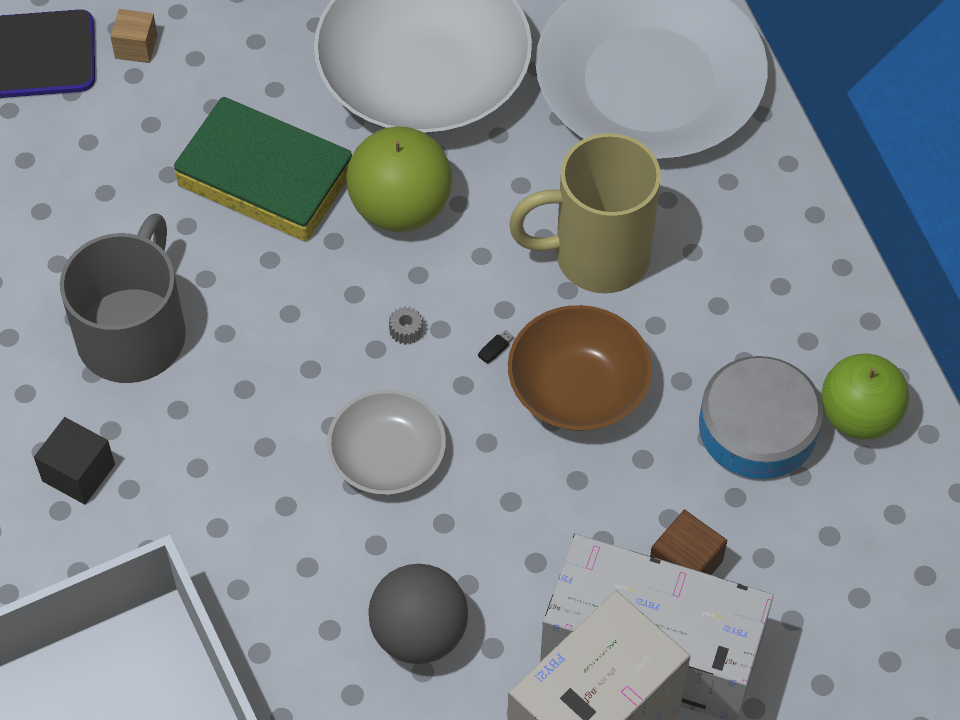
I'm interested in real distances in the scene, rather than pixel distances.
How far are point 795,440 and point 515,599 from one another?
8.84 inches

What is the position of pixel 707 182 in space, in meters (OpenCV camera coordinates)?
(0.173, -0.135, 1.752)

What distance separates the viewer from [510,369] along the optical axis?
1634mm

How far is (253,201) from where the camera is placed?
1711 millimetres

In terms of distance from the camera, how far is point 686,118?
1777mm

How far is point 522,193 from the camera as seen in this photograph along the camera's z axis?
5.730ft

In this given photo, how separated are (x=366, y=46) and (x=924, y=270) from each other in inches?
36.50

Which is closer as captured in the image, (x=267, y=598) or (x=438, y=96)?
(x=267, y=598)

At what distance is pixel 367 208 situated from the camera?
5.536ft

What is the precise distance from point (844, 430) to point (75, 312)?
545 millimetres

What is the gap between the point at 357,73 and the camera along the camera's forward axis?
1794 mm

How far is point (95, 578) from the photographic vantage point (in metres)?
1.510

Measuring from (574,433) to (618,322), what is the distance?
0.285 ft

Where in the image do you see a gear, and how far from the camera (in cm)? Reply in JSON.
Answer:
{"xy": [406, 319], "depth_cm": 168.2}

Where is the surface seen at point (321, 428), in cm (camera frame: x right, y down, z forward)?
(-11.3, 4.9, 164.4)

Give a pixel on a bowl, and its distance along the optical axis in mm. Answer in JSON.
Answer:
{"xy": [579, 367], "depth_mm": 1665}

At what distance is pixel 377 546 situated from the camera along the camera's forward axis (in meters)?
1.597

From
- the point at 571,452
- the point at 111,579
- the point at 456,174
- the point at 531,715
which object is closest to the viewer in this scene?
the point at 531,715

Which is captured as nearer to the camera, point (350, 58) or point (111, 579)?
point (111, 579)
